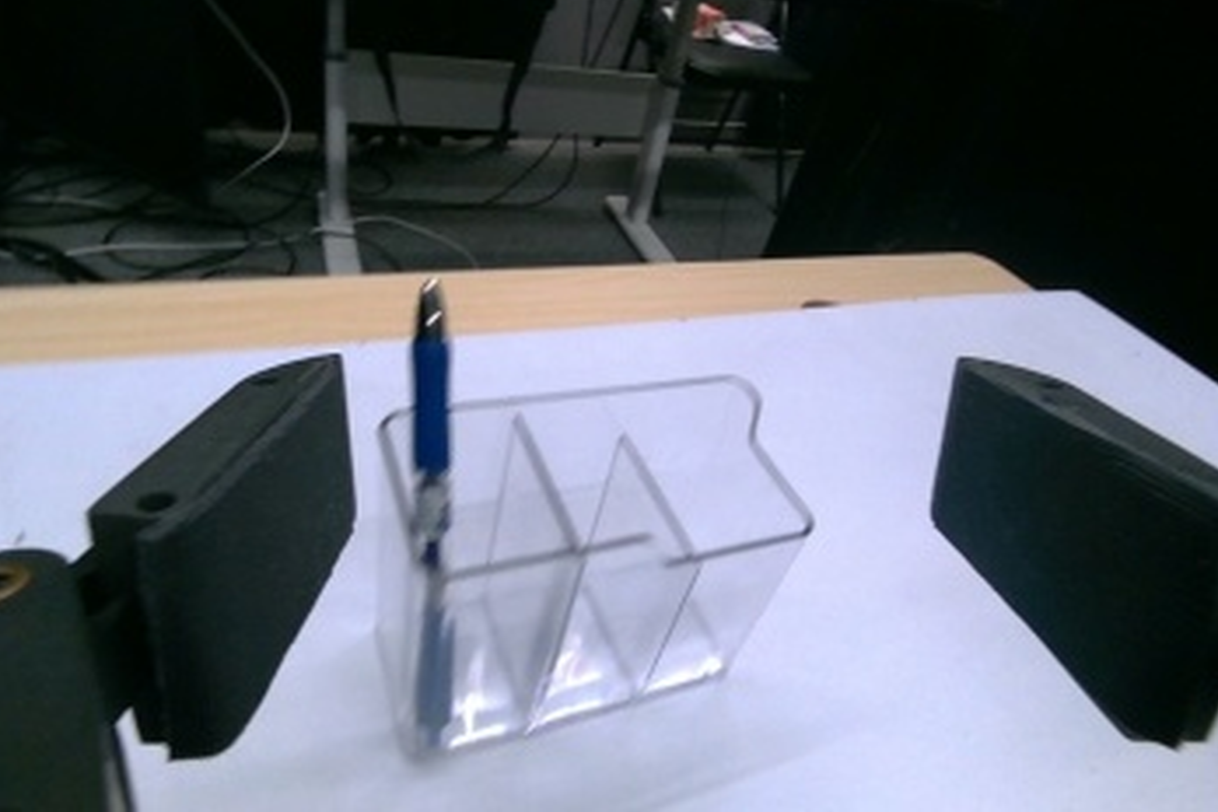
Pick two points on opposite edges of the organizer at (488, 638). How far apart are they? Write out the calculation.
Physical size ≈ 11.3 cm
Edges: (574, 395), (609, 708)
Size in the image = √((609 - 574)² + (708 - 395)²) = 315 px
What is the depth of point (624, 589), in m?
0.22
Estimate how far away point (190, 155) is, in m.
1.36
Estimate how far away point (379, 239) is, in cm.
165.7
